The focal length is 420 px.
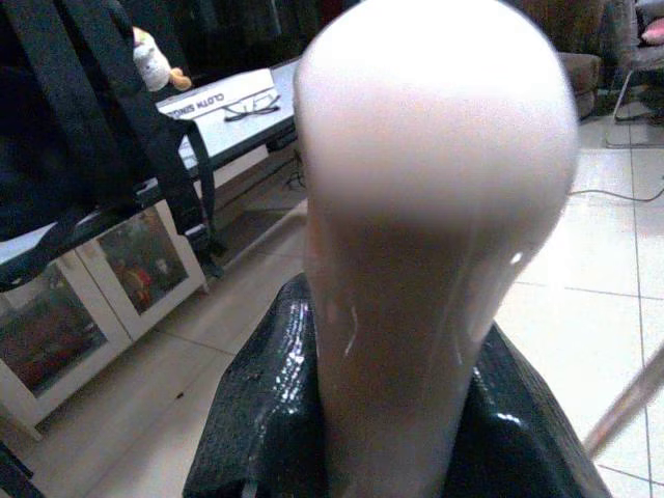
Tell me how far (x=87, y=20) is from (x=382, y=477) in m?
0.55

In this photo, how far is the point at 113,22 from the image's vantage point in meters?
0.47

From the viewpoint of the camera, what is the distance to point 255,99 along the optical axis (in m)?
1.02

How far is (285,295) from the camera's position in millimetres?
75

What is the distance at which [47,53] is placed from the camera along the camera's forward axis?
425 mm

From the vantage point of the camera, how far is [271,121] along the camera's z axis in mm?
800

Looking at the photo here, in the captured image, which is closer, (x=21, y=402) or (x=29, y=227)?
(x=29, y=227)

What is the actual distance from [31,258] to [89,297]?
79.7cm

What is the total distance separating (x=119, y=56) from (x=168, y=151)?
0.11 m

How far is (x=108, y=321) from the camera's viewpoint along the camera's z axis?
1.25m

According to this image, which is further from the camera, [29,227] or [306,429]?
[29,227]

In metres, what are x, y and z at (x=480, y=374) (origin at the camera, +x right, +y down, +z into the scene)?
(0.021, 0.018, 0.062)

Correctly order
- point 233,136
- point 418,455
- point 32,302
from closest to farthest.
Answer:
point 418,455 → point 233,136 → point 32,302

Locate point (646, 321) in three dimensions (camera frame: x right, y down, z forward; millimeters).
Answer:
(721, 169, 980)

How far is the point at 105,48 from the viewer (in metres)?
0.47

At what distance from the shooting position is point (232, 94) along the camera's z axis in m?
1.08

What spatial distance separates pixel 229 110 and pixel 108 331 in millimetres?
756

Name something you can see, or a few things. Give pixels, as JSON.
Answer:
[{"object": "broom handle", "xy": [436, 208]}]
